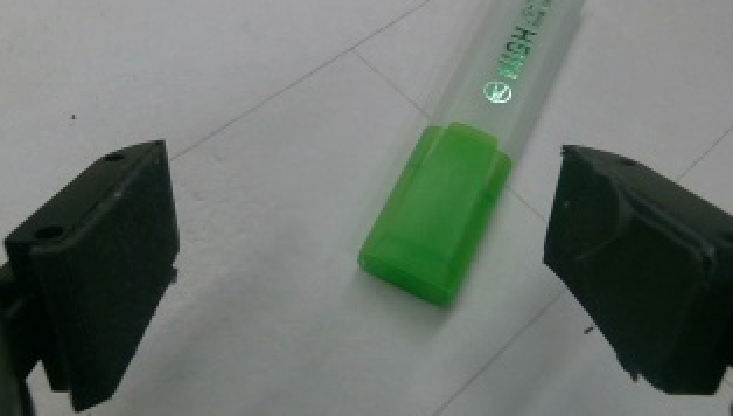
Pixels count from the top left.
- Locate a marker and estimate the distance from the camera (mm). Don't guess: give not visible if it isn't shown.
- (463, 164), 128 mm
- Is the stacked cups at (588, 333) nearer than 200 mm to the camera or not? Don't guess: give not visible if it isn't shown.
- not visible
